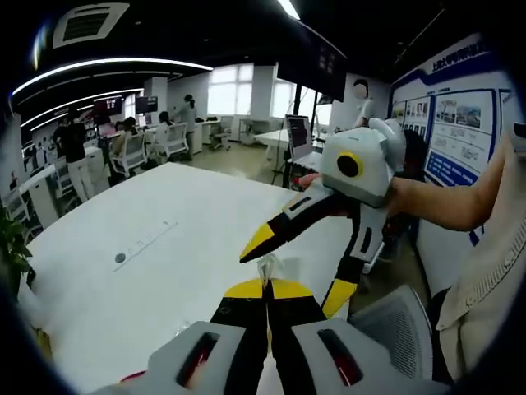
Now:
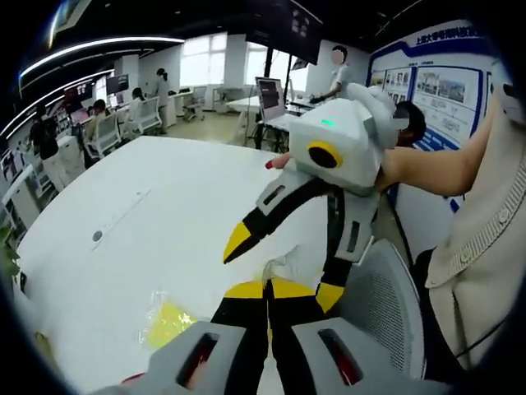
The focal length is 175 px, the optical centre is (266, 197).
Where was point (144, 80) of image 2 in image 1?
[172, 104]
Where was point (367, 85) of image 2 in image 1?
[388, 117]
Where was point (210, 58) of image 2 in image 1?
[237, 88]
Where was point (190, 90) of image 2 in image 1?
[217, 118]
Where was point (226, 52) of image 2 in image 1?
[253, 83]
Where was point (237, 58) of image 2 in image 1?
[263, 90]
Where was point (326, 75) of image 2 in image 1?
[352, 110]
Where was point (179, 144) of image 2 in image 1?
[208, 176]
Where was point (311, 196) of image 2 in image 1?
moved
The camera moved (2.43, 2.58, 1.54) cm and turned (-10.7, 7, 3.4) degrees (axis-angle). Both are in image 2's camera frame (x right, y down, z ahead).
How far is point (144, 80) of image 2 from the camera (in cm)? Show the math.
Same point in image 1: (172, 104)
Lens distortion: too large to triangulate
Estimated depth ≈ 403.6 cm
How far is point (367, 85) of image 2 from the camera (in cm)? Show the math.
Same point in image 1: (388, 117)
Lens distortion: too large to triangulate
Estimated depth ≈ 299.2 cm
